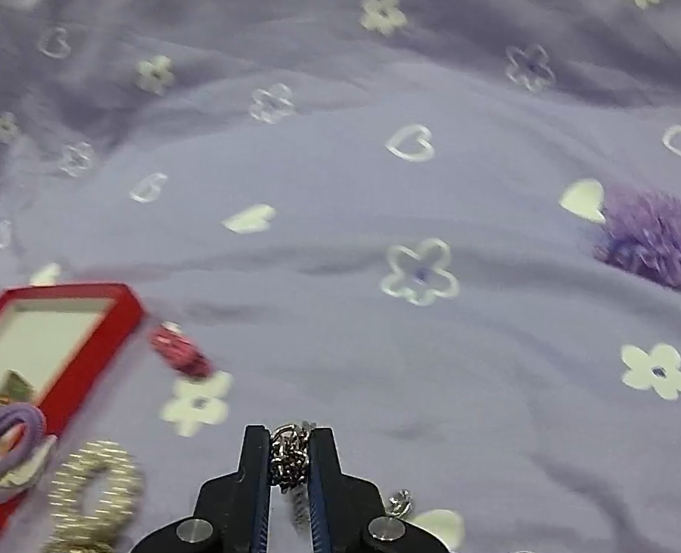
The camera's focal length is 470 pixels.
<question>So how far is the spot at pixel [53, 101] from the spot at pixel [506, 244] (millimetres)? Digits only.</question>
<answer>514</answer>
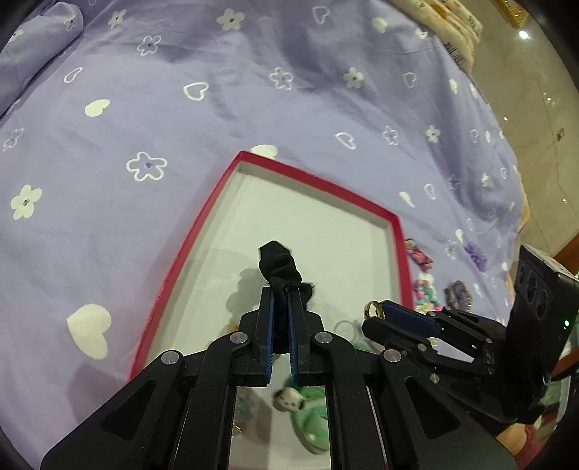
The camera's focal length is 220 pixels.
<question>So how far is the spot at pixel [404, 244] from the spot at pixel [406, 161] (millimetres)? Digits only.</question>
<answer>256</answer>
